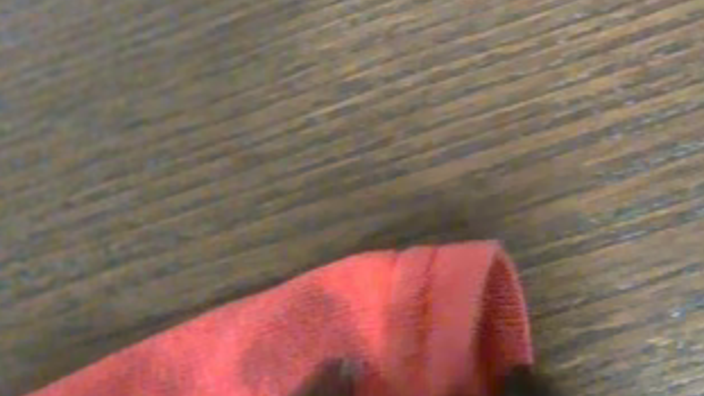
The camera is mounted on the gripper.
Taking depth into account, what's the distance between the spot at x=26, y=175 and the spot at x=376, y=3? Answer in a sentence.
My estimate is 7.0 cm.
What depth would a depth sensor at the camera report for the spot at x=55, y=272? Answer in a sentence.
That's 13.2 cm.
Depth to the spot at x=376, y=3, please. Tell me briefly.
12.2 cm from the camera.
Would the spot at x=26, y=175 be more than 9 cm from the camera in this shot? (Y/N)
Y
Distance of the spot at x=451, y=55 from camera < 23 cm? (Y/N)
Y
What depth does the camera see the spot at x=641, y=204 at? Answer in a sentence.
I'd estimate 10.6 cm.
